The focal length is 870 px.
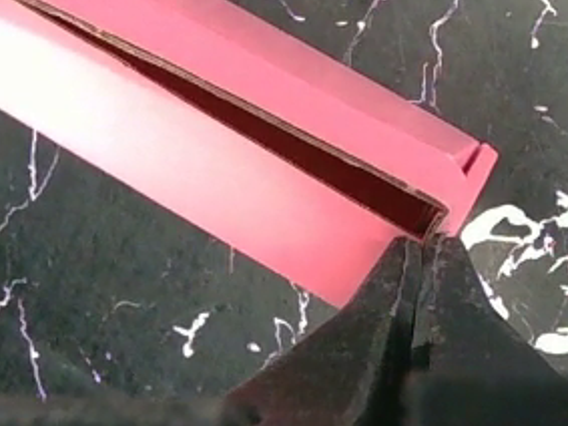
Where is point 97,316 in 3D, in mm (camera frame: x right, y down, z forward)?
(-54, 31, 285)

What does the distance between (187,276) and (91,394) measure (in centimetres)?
5.2

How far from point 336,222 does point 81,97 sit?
0.055m

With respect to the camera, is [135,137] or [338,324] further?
[135,137]

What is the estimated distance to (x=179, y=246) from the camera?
0.889 feet

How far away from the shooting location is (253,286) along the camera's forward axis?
0.266 meters

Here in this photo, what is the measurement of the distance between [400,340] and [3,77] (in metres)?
0.114

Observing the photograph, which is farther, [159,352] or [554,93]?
[159,352]

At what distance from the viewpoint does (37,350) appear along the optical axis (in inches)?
11.63

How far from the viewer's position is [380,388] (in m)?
0.082

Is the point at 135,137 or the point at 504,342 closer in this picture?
the point at 504,342

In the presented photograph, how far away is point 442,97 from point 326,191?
8.3 centimetres

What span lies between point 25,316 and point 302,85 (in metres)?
0.162

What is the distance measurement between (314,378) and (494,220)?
162mm

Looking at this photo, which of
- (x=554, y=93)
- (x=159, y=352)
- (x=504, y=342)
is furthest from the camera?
(x=159, y=352)

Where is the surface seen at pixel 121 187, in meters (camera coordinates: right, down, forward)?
(-0.046, -0.008, 0.273)

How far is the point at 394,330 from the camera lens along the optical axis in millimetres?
99

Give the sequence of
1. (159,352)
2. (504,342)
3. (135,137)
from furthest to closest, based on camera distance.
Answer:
1. (159,352)
2. (135,137)
3. (504,342)

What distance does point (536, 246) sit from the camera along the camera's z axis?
235 mm

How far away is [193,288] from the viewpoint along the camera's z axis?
0.894ft

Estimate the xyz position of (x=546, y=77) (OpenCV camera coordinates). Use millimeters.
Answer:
(70, -36, 224)

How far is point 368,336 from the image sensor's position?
0.097 m

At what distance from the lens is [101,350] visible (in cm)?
28.8
